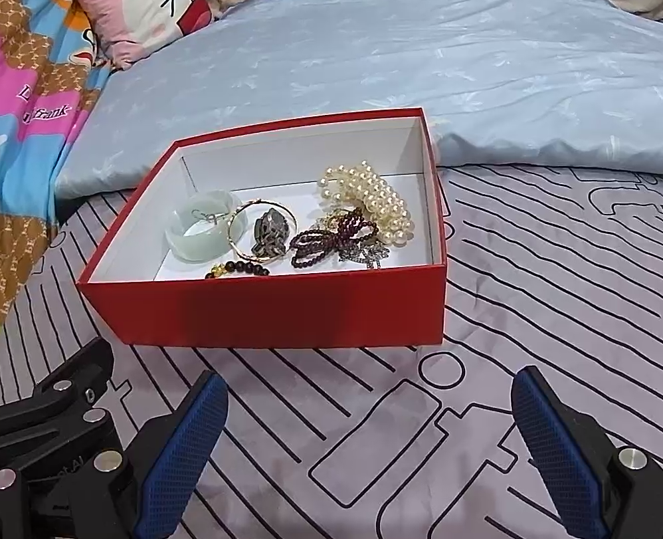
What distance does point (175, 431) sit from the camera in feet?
0.274

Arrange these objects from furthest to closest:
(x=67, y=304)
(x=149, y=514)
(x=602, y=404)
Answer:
1. (x=67, y=304)
2. (x=602, y=404)
3. (x=149, y=514)

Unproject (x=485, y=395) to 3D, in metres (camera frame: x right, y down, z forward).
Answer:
(0.082, 0.068, 0.203)

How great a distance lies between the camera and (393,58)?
0.484 meters

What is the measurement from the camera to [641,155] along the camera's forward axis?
29.3 cm

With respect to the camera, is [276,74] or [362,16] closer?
[276,74]

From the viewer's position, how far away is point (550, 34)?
536 mm

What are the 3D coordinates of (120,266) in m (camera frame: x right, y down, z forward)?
(-0.157, -0.002, 0.277)

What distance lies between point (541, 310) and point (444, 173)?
0.162m

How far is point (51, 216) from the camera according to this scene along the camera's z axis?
0.424 meters

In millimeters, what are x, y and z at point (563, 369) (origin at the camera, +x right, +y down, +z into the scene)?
(130, 57, 201)

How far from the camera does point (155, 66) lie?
68.1cm

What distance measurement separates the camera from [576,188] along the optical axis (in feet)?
0.994

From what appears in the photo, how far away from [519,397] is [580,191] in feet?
0.913

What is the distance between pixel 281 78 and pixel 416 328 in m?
0.401

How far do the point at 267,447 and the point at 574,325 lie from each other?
194 mm

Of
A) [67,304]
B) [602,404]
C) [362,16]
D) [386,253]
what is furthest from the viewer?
[362,16]

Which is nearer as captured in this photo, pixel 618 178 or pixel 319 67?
pixel 618 178

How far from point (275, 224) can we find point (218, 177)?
105mm

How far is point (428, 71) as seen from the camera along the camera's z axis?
17.36 inches

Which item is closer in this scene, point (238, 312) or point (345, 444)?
point (345, 444)

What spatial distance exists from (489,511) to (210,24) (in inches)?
42.23

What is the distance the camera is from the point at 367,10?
725mm
